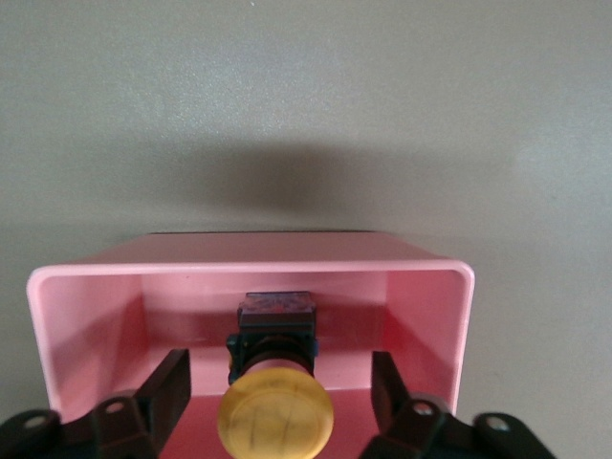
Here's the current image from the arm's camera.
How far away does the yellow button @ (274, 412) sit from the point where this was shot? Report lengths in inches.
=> ~4.6 inches.
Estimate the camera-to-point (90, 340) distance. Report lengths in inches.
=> ~5.4 inches.
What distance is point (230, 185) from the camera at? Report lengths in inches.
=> ~7.1 inches.
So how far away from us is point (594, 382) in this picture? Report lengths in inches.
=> ~9.1 inches.
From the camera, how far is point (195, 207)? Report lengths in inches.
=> ~7.1 inches.
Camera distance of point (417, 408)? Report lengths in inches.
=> ~4.3 inches.
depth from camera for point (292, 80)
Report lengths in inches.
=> ~6.8 inches.
